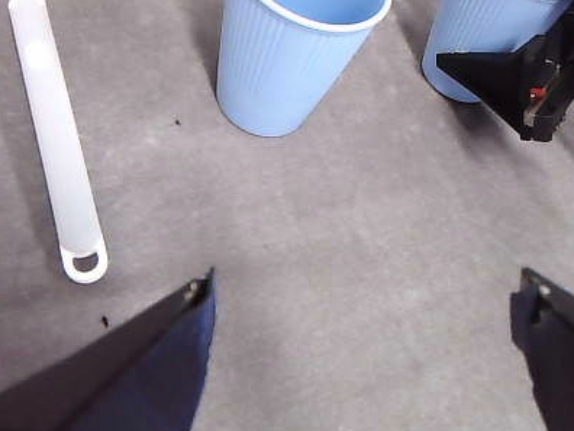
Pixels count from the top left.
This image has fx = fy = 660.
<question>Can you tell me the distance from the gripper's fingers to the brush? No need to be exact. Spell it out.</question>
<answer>Twenty-seven centimetres.</answer>
